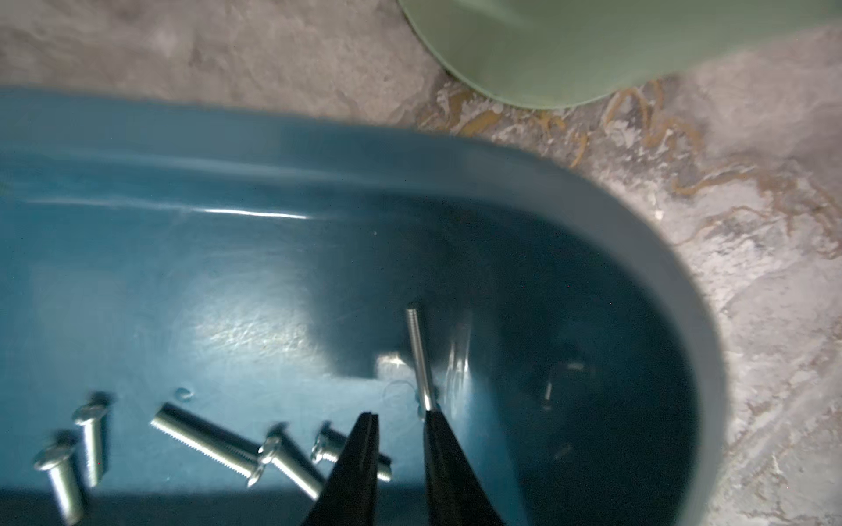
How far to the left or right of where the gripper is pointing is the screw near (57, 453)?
left by 12.6 cm
